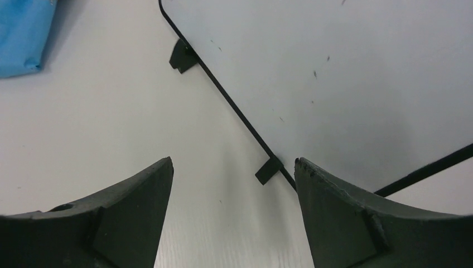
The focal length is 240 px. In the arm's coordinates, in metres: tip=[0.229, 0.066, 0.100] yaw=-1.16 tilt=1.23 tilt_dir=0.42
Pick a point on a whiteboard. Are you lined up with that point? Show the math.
Whiteboard: pixel (342, 72)
Spot straight below the gripper: (236, 183)
Offset right in the picture ≈ 0.071 m
Offset up in the picture ≈ 0.056 m
Picture right, in the arm's axes = (cos(yaw), sin(yaw)) = (cos(-1.16), sin(-1.16)) = (0.399, -0.917)
Picture up, in the arm's axes = (-sin(yaw), cos(yaw)) = (0.917, 0.399)
Move = offset right × picture right + offset up × picture up = 0.071 × (0.399, -0.917) + 0.056 × (0.917, 0.399) = (0.080, -0.043) m
New position = tip + move = (0.229, 0.066) + (0.080, -0.043) = (0.309, 0.023) m
Distance to move = √(0.080² + (-0.043)²) = 0.091 m
Lined up (within 0.02 m)? 0.091 ≥ 0.02, so no
